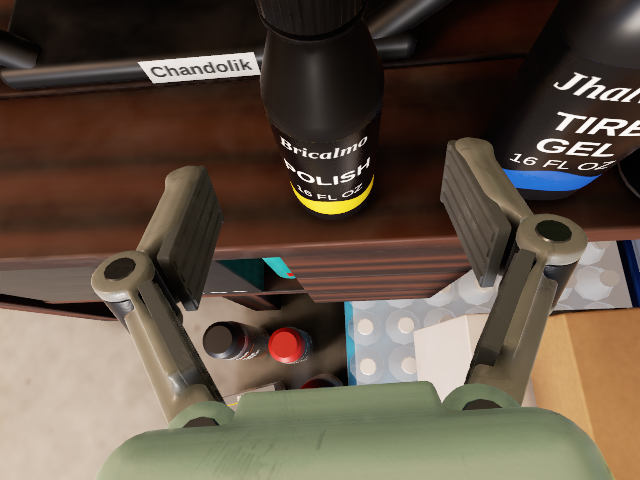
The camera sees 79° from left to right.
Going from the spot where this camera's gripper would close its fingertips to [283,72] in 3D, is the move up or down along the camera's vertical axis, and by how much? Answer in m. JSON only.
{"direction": "up", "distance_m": 0.039}

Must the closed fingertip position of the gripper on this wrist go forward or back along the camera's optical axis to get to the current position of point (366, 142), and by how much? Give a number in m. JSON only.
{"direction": "forward", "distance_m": 0.031}

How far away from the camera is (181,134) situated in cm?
27.4

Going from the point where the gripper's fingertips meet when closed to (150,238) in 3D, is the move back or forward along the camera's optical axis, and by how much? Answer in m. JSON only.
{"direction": "back", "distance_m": 0.028}

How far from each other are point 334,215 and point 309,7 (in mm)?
142

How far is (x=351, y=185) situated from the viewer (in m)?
0.20

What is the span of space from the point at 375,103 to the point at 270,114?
0.134 ft

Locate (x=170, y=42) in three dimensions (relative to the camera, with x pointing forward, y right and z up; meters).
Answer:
(0.272, -0.104, 0.137)

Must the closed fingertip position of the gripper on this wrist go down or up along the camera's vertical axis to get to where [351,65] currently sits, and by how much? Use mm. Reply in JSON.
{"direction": "up", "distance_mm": 41}

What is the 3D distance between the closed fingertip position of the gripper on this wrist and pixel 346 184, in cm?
6.1

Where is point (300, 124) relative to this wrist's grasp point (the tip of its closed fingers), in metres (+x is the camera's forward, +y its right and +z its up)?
(0.010, -0.010, 0.026)

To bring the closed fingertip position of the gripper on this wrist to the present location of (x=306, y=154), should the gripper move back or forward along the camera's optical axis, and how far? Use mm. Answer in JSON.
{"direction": "forward", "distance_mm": 29}

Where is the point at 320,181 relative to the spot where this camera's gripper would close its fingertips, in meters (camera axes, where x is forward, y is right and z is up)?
(0.053, -0.003, 0.011)

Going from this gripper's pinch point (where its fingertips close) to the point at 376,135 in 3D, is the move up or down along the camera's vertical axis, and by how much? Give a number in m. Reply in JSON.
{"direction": "up", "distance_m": 0.030}

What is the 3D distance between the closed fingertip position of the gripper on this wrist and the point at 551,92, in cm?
9.8

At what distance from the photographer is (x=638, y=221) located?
0.764 ft

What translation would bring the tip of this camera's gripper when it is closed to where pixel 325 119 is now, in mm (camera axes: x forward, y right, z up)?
(7, -1, 27)

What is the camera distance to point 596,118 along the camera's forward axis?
157 mm

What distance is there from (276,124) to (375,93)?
0.04 metres

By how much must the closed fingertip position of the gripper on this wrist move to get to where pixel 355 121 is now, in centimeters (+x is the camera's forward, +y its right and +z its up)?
(1.1, 1.0, 2.8)
